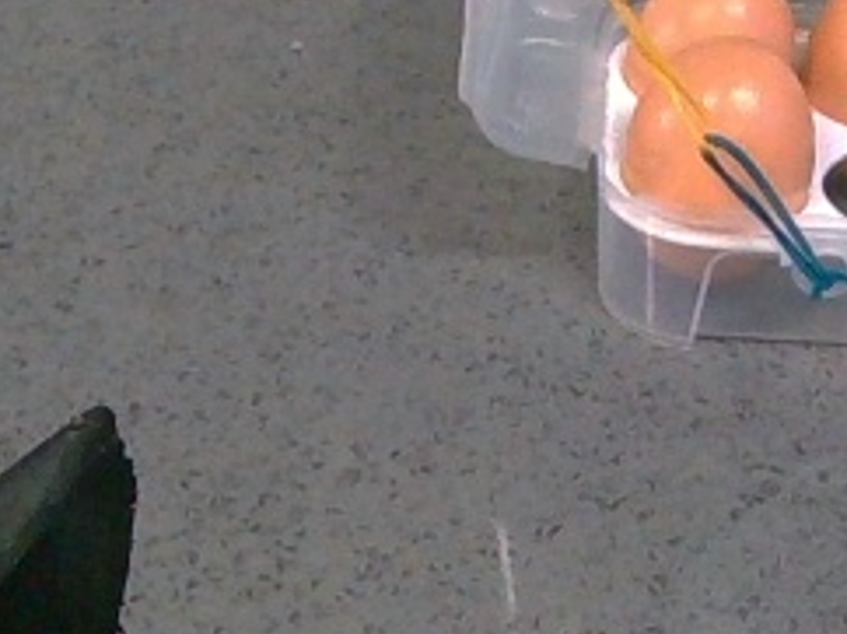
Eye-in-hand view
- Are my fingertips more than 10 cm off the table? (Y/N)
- Y
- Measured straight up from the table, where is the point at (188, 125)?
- 0.0 cm
